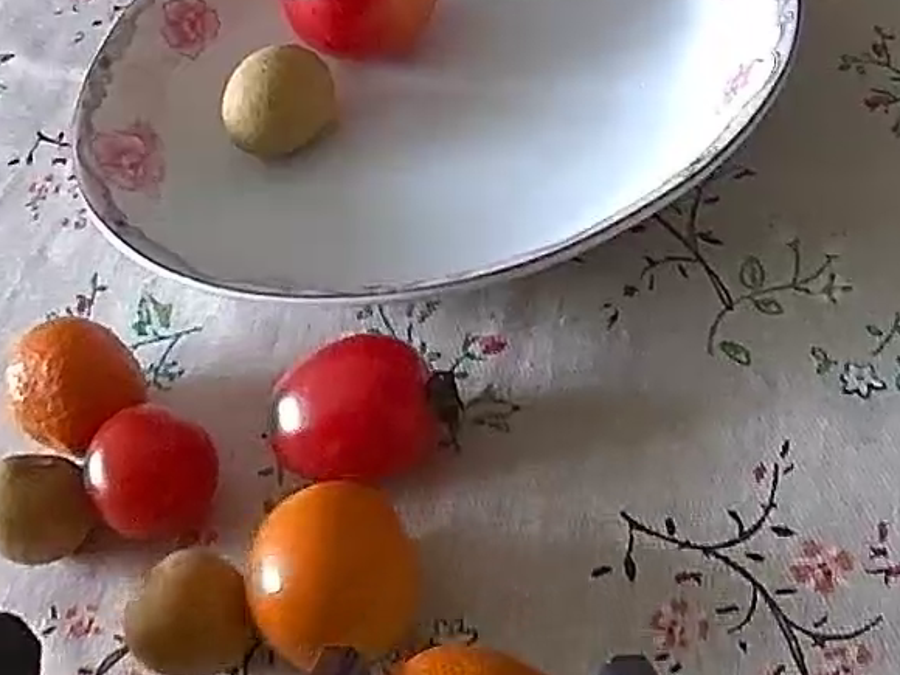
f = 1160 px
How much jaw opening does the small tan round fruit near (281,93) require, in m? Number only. 0.029
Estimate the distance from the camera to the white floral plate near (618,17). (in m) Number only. 0.298
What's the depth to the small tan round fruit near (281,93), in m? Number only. 0.279
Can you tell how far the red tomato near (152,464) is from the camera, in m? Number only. 0.232
